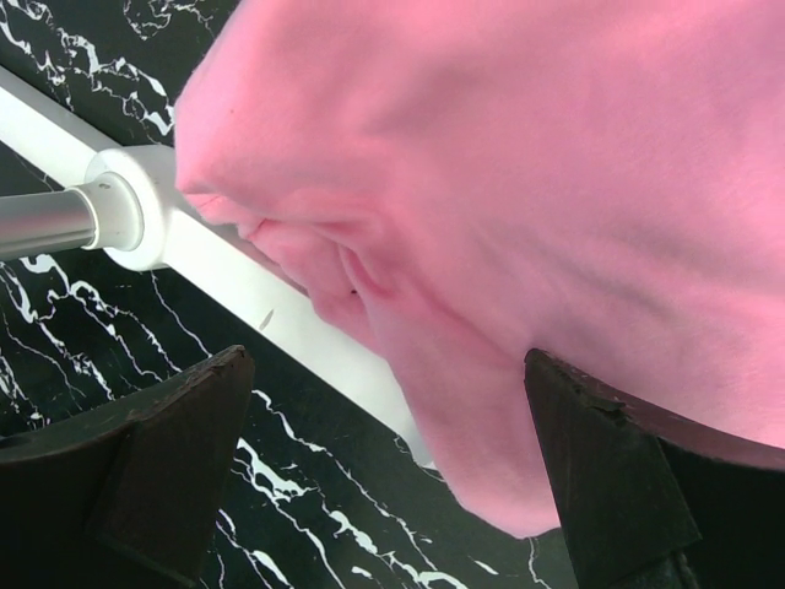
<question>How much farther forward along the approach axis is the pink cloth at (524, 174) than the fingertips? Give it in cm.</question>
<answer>2.4</answer>
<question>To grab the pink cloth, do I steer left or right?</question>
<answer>right</answer>
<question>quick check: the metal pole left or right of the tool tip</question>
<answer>left</answer>
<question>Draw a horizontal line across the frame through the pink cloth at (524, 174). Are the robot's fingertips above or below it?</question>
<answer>below</answer>
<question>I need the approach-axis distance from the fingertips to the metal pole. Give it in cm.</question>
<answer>5.9</answer>
